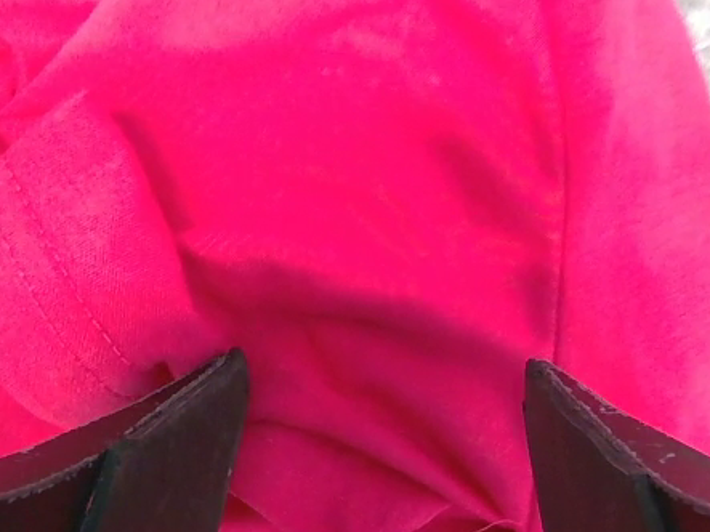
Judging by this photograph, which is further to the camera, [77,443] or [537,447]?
[537,447]

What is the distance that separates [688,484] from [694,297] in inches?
3.81

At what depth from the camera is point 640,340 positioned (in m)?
0.15

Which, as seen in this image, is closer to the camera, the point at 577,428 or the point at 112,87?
the point at 577,428

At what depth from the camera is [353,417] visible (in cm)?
14.7

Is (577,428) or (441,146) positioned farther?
(441,146)

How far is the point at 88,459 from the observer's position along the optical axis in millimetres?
86

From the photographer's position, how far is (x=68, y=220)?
0.13 m

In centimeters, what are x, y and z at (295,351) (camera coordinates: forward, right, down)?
(14.5, -1.3, 2.0)

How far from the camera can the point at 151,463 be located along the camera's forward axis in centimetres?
9.9

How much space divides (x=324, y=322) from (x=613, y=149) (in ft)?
0.27

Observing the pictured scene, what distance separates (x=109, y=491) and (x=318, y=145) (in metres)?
0.09

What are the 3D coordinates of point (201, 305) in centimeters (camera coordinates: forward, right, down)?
(13.9, -3.3, 0.9)

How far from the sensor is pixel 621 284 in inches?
5.93

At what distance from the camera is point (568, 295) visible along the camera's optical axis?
0.496 ft

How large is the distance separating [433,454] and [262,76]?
0.10m

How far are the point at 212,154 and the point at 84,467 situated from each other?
0.08m

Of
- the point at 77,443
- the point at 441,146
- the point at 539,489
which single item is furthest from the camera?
the point at 441,146

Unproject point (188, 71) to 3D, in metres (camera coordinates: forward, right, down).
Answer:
(0.140, -0.035, -0.042)

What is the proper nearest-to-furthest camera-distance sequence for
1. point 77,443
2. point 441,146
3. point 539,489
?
point 77,443 → point 539,489 → point 441,146

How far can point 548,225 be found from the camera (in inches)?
5.94

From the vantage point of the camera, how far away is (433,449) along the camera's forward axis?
0.15 meters

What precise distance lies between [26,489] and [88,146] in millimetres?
83
